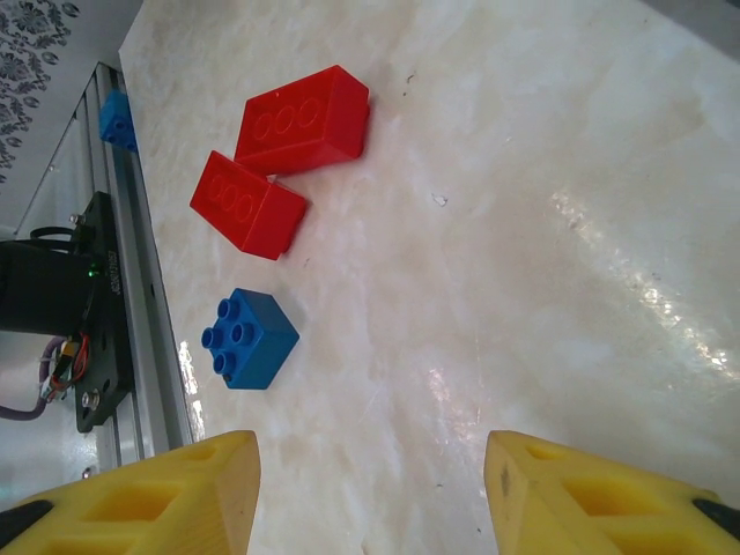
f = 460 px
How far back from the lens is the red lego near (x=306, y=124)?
7.3 in
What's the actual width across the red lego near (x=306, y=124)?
1.4 in
